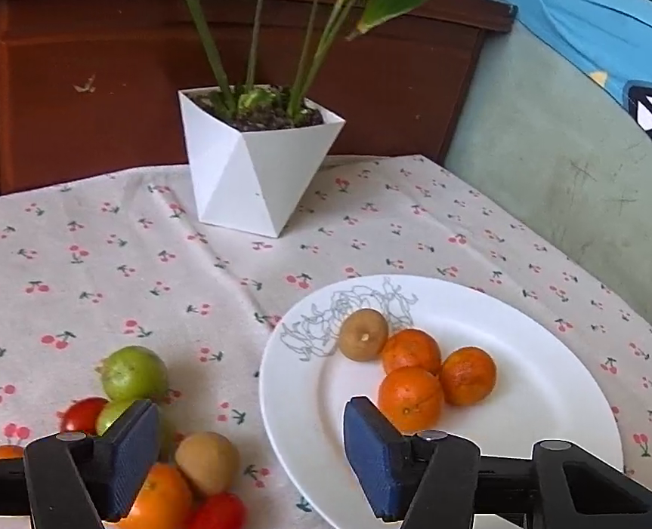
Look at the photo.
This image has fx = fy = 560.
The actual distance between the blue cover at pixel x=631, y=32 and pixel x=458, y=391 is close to 14.1 inches.
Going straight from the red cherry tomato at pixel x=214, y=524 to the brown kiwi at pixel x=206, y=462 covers 1.1 inches.
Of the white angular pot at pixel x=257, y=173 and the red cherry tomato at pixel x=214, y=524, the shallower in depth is the red cherry tomato.
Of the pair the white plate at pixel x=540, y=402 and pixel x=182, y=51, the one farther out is pixel x=182, y=51.
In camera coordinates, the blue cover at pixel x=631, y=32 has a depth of 16.3 inches.
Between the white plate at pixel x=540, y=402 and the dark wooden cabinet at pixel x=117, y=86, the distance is 13.5 inches.
